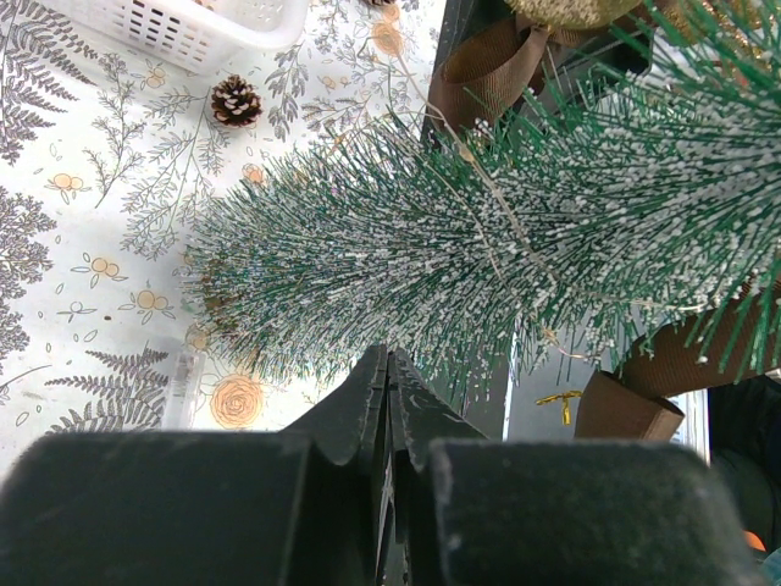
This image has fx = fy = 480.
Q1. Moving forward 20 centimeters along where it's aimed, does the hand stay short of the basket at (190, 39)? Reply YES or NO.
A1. YES

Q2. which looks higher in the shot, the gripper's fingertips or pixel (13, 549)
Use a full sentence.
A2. In the shot, the gripper's fingertips appear higher than pixel (13, 549).

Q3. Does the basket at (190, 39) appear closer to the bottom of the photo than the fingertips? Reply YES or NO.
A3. NO.

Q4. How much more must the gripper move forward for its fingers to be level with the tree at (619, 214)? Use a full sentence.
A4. The approach-axis offset between the TCP and the tree at (619, 214) is 0.6 centimeters.

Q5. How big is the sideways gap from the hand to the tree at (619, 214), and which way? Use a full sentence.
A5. Centering the tool tip on the tree at (619, 214) calls for a sideways translation of 5.5 centimeters right.

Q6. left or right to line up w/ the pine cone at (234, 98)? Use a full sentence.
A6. To bring the tool in line with the pine cone at (234, 98), nudge it left.

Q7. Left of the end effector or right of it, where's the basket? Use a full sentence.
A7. The lateral correction needed for the basket is to the left.

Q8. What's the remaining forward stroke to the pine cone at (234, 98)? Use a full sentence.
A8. In the gripper's forward direction, the gap from the tips to the pine cone at (234, 98) measures 27.0 centimeters.

